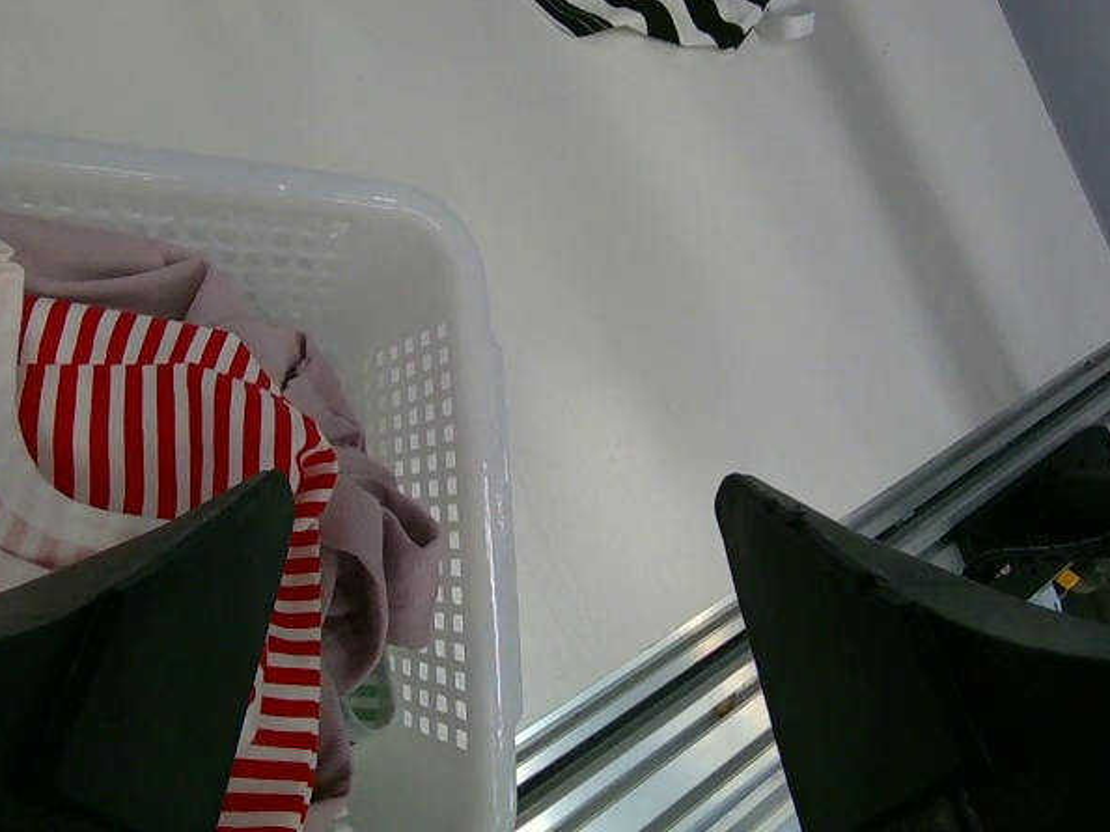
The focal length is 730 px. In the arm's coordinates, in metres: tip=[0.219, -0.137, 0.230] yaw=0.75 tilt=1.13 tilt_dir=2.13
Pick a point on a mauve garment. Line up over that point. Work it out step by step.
Mauve garment: pixel (381, 541)
Going straight down, the gripper lands at: (380, 513)
Error right in the picture ≈ 0.000 m
Error up in the picture ≈ -0.010 m
Picture right, in the arm's axes = (cos(yaw), sin(yaw)) = (cos(0.75), sin(0.75)) = (0.732, 0.682)
Picture up, in the arm's axes = (-sin(yaw), cos(yaw)) = (-0.682, 0.732)
Move = error right × picture right + error up × picture up = 0.000 × (0.732, 0.682) + (-0.010) × (-0.682, 0.732) = (0.007, -0.007) m
Goal = tip + move = (0.219, -0.137) + (0.007, -0.007) = (0.226, -0.144) m
Distance to move = √(0.007² + (-0.007)²) = 0.010 m
Lined up to begin with (within 0.02 m)? 0.010 < 0.02, so yes
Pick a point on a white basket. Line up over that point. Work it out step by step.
White basket: pixel (357, 262)
Going straight down, the gripper lands at: (380, 513)
Error right in the picture ≈ -0.011 m
Error up in the picture ≈ 0.102 m
Picture right, in the arm's axes = (cos(yaw), sin(yaw)) = (cos(0.75), sin(0.75)) = (0.732, 0.682)
Picture up, in the arm's axes = (-sin(yaw), cos(yaw)) = (-0.682, 0.732)
Move = error right × picture right + error up × picture up = -0.011 × (0.732, 0.682) + 0.102 × (-0.682, 0.732) = (-0.078, 0.067) m
Goal = tip + move = (0.219, -0.137) + (-0.078, 0.067) = (0.141, -0.070) m
Distance to move = √((-0.078)² + 0.067²) = 0.103 m
Lined up to begin with (within 0.02 m)? 0.103 ≥ 0.02, so no
